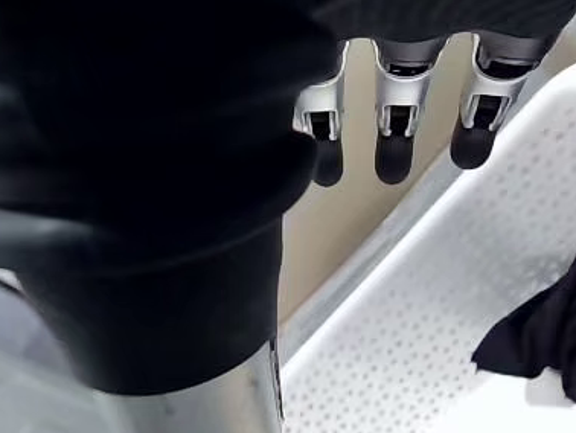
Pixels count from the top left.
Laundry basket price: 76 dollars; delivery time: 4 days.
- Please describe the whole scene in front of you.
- My gripper takes up the left and top of the view, with silver and black fingers pointing downward. On the right is a white container with a dotted pattern, and a piece of dark fabric is at its right side. A plain beige surface shows between them.
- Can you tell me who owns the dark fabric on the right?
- No, I can't tell who owns it from what I see.
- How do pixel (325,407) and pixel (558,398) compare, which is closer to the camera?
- Pixel (558,398) is closest.
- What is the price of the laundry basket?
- 76 dollars
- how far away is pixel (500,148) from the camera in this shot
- Pixel (500,148) sits about 278 mm away.
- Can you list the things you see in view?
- I see my black-tipped metallic fingers, a large black and silver part up close, a white container dotted with small marks or holes, some dark fabric and a beige surface.
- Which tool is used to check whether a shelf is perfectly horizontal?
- A spirit level
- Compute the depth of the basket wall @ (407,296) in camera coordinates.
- Its depth is about 300 mm.
